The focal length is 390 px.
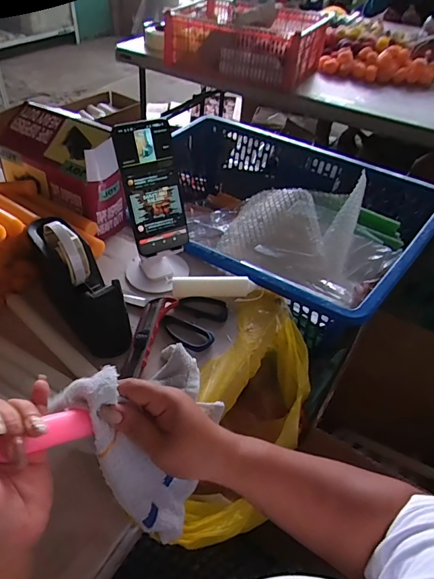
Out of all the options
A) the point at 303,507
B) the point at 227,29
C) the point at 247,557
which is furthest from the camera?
the point at 227,29

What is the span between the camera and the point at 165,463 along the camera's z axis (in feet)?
1.008

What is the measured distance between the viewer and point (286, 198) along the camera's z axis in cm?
79.3

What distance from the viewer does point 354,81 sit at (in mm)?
1435

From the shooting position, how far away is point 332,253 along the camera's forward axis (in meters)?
0.702

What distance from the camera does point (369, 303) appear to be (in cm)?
54.1

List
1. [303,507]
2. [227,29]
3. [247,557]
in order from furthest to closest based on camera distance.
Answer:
[227,29] > [247,557] > [303,507]

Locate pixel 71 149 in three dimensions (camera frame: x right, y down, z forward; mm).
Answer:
(-226, -217, 608)

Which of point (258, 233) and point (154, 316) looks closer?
point (154, 316)

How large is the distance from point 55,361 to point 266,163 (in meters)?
0.698

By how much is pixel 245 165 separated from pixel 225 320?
56.4 cm

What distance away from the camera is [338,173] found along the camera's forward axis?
2.801ft

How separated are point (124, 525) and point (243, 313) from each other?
299 mm

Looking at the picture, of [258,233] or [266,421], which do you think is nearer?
[266,421]

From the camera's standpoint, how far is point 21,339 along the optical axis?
1.591 feet

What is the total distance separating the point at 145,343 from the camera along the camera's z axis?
1.588ft

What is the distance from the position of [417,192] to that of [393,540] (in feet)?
2.129

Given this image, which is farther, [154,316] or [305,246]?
[305,246]

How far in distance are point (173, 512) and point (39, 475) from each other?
15.4 cm

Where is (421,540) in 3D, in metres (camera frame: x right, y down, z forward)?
(0.148, 0.182, 0.287)

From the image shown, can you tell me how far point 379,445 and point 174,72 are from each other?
130.7 centimetres

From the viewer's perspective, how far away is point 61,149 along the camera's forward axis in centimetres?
61.1

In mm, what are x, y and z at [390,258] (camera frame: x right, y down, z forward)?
(294, -52, 698)
